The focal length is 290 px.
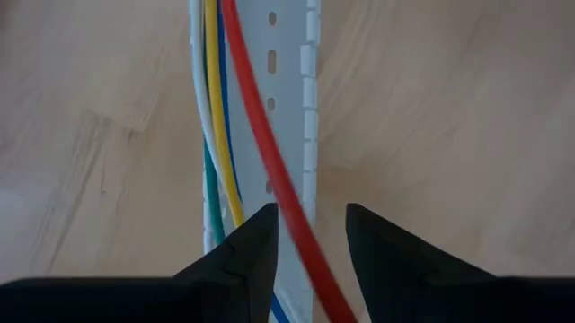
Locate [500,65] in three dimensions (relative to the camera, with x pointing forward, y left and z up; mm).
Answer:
(165, -121, 57)

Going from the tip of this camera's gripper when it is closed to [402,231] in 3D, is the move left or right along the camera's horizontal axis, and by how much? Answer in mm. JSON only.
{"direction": "right", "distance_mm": 21}

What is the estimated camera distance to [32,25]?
18.1cm

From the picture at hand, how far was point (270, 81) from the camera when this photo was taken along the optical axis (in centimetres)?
17.4

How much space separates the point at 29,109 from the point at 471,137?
27.7 cm

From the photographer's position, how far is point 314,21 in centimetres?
16.6

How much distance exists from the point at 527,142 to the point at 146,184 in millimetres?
233

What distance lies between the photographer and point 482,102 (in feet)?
0.551

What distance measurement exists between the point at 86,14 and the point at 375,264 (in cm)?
21.5

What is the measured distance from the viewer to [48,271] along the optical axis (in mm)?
197

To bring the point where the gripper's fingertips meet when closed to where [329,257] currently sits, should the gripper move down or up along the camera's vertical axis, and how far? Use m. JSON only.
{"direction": "down", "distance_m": 0.040}

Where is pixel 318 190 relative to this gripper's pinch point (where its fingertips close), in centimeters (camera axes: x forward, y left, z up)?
(7.0, -0.8, 0.3)

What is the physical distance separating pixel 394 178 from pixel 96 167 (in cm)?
18.9

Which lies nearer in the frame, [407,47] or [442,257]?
[442,257]

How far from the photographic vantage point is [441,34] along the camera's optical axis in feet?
0.544

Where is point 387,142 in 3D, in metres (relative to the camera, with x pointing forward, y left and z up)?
(0.174, -0.059, 0.013)

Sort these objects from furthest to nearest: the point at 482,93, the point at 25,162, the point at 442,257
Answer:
the point at 25,162 → the point at 482,93 → the point at 442,257

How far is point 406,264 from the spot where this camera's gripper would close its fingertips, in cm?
4.8

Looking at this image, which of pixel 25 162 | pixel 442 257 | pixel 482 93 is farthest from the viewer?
pixel 25 162

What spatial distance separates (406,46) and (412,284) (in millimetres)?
148

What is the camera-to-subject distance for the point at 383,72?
0.557 ft

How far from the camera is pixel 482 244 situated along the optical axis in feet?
0.577

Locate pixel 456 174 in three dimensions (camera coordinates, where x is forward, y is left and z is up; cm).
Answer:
(17.3, -10.0, -0.6)

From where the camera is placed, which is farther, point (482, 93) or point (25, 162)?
point (25, 162)

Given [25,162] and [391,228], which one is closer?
[391,228]

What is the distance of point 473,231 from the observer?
0.176 meters

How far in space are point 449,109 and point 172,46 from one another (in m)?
0.170
